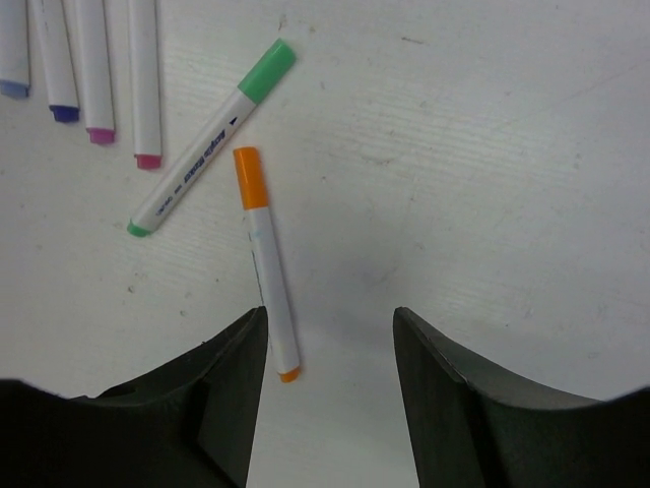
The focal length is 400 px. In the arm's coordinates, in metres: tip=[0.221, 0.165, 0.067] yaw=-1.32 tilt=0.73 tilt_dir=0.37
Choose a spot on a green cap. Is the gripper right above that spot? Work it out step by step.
Green cap: pixel (276, 61)
Going straight down, the gripper lands at: (342, 267)
Error right in the image ≈ -0.031 m
Error up in the image ≈ 0.100 m
Image right, in the arm's axes = (cos(yaw), sin(yaw)) = (cos(-1.32), sin(-1.32)) = (0.248, -0.969)
Image up, in the arm's axes = (-sin(yaw), cos(yaw)) = (0.969, 0.248)
Move = error right × image right + error up × image up = -0.031 × (0.248, -0.969) + 0.100 × (0.969, 0.248) = (0.089, 0.055) m
Target = tip + move = (0.221, 0.165) + (0.089, 0.055) = (0.310, 0.220) m
Length of the move = √(0.089² + 0.055²) = 0.105 m
Lined up (within 0.02 m)? 0.105 ≥ 0.02, so no
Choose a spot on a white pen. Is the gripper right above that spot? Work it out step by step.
White pen: pixel (91, 22)
Going straight down, the gripper lands at: (342, 267)
Error right in the image ≈ -0.124 m
Error up in the image ≈ 0.122 m
Image right, in the arm's axes = (cos(yaw), sin(yaw)) = (cos(-1.32), sin(-1.32)) = (0.248, -0.969)
Image up, in the arm's axes = (-sin(yaw), cos(yaw)) = (0.969, 0.248)
Move = error right × image right + error up × image up = -0.124 × (0.248, -0.969) + 0.122 × (0.969, 0.248) = (0.087, 0.150) m
Target = tip + move = (0.221, 0.165) + (0.087, 0.150) = (0.308, 0.315) m
Length of the move = √(0.087² + 0.150²) = 0.173 m
Lined up (within 0.02 m)? 0.173 ≥ 0.02, so no
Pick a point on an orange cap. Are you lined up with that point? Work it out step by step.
Orange cap: pixel (247, 157)
Going straight down, the gripper lands at: (342, 267)
Error right in the image ≈ -0.046 m
Error up in the image ≈ 0.056 m
Image right, in the arm's axes = (cos(yaw), sin(yaw)) = (cos(-1.32), sin(-1.32)) = (0.248, -0.969)
Image up, in the arm's axes = (-sin(yaw), cos(yaw)) = (0.969, 0.248)
Move = error right × image right + error up × image up = -0.046 × (0.248, -0.969) + 0.056 × (0.969, 0.248) = (0.043, 0.058) m
Target = tip + move = (0.221, 0.165) + (0.043, 0.058) = (0.264, 0.223) m
Length of the move = √(0.043² + 0.058²) = 0.072 m
Lined up (within 0.02 m)? 0.072 ≥ 0.02, so no
